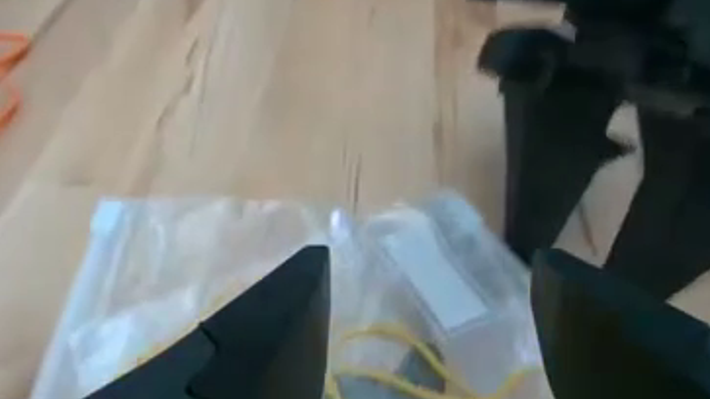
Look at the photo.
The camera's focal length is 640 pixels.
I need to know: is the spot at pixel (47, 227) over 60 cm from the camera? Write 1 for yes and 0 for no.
0
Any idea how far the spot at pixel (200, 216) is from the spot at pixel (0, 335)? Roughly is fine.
8 cm.
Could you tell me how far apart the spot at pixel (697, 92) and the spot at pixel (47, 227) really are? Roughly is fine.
24 cm.
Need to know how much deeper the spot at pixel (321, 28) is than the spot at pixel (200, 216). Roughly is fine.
10 cm.
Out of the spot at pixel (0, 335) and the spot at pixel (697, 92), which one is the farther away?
The spot at pixel (0, 335).
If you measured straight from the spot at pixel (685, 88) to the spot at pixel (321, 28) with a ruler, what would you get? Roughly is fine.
23 cm.
